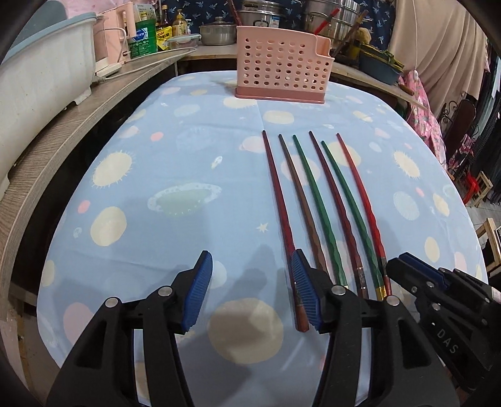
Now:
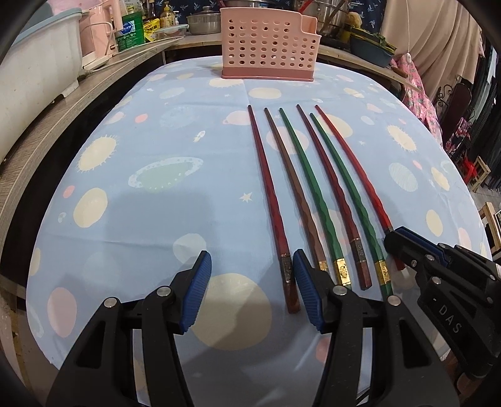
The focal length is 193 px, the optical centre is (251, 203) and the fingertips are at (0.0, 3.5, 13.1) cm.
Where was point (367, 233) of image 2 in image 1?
[370, 261]
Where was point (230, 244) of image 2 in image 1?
[246, 271]
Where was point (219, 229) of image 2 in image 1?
[238, 257]
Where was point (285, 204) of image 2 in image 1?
[298, 235]
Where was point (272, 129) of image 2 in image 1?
[286, 158]
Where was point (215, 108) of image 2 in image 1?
[230, 131]
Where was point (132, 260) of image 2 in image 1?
[154, 282]
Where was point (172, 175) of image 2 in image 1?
[191, 202]
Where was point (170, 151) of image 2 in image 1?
[188, 176]
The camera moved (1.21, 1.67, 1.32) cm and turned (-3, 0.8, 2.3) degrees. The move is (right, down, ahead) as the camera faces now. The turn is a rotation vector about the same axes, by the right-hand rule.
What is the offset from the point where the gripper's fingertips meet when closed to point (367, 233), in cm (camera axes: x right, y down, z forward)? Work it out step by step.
Match in image 1: (370, 261)
Lens distortion: too large to triangulate
Depth by eye ≈ 13.8 cm
Right of the camera ≈ 9.7 cm
Down from the camera ≈ 2.6 cm
Offset = (right, down, depth) − fingertips = (9.7, 2.6, 13.8) − (0.0, 3.5, 13.1) = (9.7, -0.9, 0.7) cm
Between the fingers? no
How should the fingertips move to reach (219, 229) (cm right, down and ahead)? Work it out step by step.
Match in image 1: (238, 257)
Lens distortion: small
With the camera's turn undone = (238, 257) rotated by (3, -0.8, -2.3) degrees = (237, 247)
Parallax in x = 237 − 219 = 18 px
Pixels from centre = 237 − 251 = -14 px
Depth = (focal length × move right − pixels from centre × move ahead) ÷ parallax = (193 × 1.21 − (-14) × 1.32) ÷ 18 = (233.53 − (-18.48)) ÷ 18 = 252.01 ÷ 18 = 14.0 cm
Right of the camera = (x − centre x) × depth ÷ focal length = (219 − 251) × 14.0 ÷ 193 = -2.3 cm
Down from the camera = (y − centre y) × depth ÷ focal length = (229 − 203) × 14.0 ÷ 193 = 1.9 cm
Offset = (right, down, depth) − fingertips = (-2.3, 1.9, 14.0) − (0.0, 3.5, 13.1) = (-2.3, -1.6, 0.9) cm
Between the fingers? maybe
